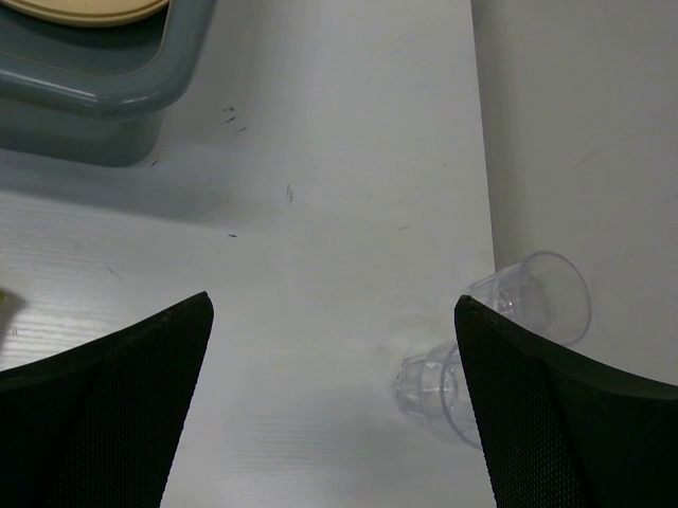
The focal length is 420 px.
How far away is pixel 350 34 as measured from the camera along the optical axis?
0.468m

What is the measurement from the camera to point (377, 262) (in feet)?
1.314

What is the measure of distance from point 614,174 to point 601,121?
56 millimetres

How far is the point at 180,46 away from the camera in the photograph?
22.6 centimetres

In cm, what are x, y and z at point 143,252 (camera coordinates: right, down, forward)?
(-16.2, 0.1, 32.7)

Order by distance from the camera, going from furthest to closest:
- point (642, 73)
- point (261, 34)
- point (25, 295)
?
point (261, 34), point (642, 73), point (25, 295)

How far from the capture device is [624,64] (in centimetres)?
36.6

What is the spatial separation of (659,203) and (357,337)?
267 millimetres

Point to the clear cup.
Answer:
(429, 383)

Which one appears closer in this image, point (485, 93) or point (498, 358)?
point (498, 358)

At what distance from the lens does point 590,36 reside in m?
0.405

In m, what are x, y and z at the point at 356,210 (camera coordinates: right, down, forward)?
(0.008, -0.040, 0.408)

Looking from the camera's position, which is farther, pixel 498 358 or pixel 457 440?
pixel 457 440

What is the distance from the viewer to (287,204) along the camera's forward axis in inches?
15.08

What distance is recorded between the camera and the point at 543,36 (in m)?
0.465

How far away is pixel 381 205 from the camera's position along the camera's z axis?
419 mm

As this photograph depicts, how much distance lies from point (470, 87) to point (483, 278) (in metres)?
0.250

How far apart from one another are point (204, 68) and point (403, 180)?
222 mm
